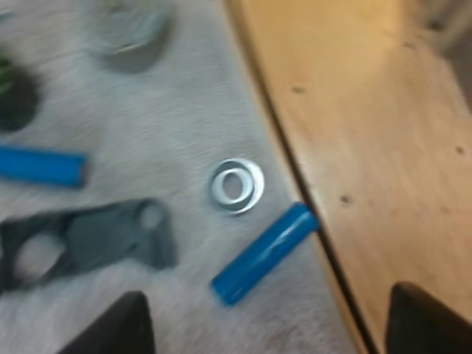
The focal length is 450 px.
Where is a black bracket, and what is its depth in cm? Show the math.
Position in the image: (82, 239)
Opposite edges: (78, 209), (88, 271)
Apparent span = √((88 - 78)² + (271 - 209)²) = 63 px
Actual span ≈ 3.3 cm
Depth = focal length × actual span / apparent span = 450 × 3.3 / 63 = 23.6 cm
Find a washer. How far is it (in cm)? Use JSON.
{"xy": [236, 185], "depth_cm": 24.5}
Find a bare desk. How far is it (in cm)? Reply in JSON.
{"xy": [383, 147], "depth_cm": 24.6}
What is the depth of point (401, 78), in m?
0.251
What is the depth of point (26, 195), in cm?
24.8
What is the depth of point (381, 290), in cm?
23.5
